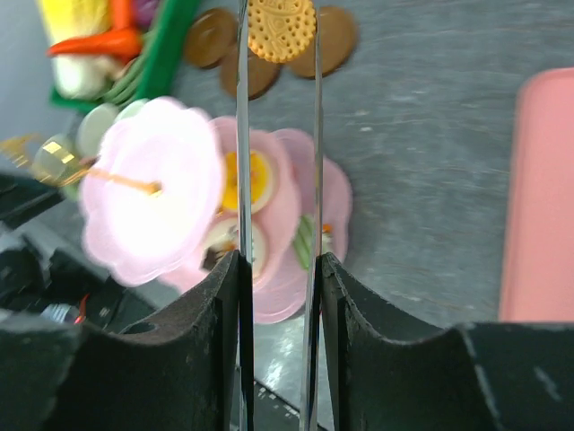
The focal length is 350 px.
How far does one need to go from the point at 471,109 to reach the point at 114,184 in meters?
0.392

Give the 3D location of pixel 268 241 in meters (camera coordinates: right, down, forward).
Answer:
(-0.017, 0.025, 0.353)

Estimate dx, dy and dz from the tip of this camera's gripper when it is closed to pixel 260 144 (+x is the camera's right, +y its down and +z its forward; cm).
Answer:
(-2.4, -9.2, 21.3)

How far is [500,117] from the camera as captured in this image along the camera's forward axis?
39.0cm

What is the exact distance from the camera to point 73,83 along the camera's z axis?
0.598 metres

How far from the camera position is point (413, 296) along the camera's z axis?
392mm

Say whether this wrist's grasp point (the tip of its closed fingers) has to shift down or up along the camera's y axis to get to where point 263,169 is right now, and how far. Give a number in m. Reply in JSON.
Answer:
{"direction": "up", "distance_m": 0.065}

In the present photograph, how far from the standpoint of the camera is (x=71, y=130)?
72.0 cm

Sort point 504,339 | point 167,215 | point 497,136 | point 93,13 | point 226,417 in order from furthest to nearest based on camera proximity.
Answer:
point 93,13 > point 497,136 > point 167,215 > point 226,417 > point 504,339

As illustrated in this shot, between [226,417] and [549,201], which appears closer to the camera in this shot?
[226,417]

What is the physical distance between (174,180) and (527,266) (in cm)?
35.1

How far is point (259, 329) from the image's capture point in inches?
18.12

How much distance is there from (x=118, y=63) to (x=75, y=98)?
4.14 inches

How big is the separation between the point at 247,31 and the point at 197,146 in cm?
10.1

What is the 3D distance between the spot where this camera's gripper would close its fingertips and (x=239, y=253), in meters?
0.019

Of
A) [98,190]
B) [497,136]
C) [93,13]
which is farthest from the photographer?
[93,13]

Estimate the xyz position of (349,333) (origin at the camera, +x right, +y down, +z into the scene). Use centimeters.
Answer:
(1.5, 2.7, 8.2)

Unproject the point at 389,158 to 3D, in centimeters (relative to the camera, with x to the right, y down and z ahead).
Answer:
(12.9, -7.2, 43.3)

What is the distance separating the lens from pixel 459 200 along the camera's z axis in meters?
0.391

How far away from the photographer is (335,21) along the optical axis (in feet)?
1.611

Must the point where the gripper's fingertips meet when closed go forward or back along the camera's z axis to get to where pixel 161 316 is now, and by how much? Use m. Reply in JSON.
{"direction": "back", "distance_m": 0.068}

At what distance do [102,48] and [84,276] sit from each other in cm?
38.4

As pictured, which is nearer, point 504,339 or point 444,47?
point 504,339

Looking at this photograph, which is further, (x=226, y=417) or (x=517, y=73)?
(x=517, y=73)

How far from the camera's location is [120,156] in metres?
0.317

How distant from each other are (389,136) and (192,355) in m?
0.421

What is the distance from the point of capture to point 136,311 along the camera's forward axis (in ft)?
1.804
